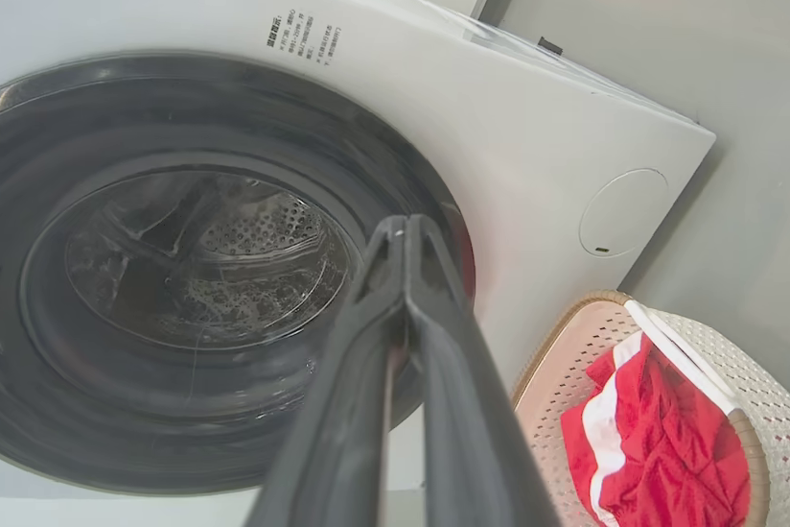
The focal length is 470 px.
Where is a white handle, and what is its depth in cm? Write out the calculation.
Location: (688, 362)
Edges: (627, 300), (735, 408)
Apparent size = sqrt((735 - 627)^2 + (408 - 300)^2) = 153 px
Actual size ≈ 11.4 cm
Distance from the camera = focal length * actual size / apparent size = 470 * 11.4 / 153 = 35.0 cm
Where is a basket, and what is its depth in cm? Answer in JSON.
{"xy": [778, 429], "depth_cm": 32.8}
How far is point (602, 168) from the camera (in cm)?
45.7
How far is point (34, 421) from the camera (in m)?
0.426
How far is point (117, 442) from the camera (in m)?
0.472
